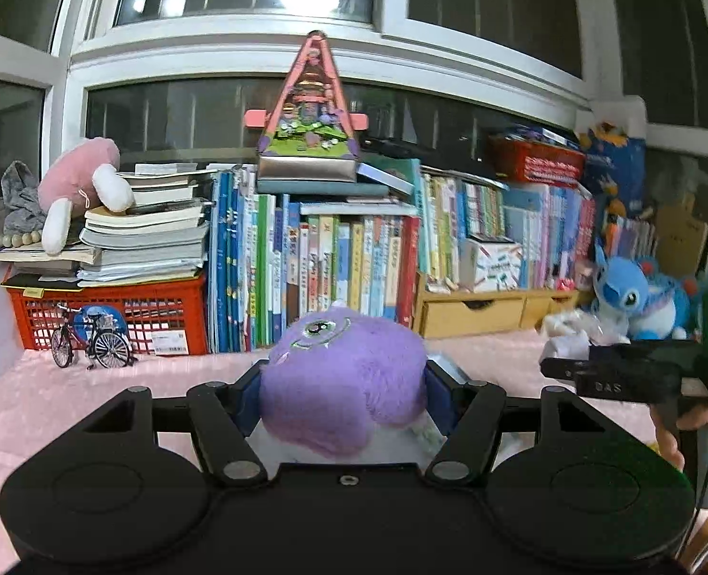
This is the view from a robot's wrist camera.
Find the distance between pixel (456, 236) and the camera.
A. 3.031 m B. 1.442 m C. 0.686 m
C
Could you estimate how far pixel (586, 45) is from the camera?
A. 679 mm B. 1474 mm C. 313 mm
A
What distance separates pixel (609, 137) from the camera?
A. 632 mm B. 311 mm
A
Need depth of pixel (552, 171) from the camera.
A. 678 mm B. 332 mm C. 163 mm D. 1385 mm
A
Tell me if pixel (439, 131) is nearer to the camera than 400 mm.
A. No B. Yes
A
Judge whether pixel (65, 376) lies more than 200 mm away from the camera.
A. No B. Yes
B
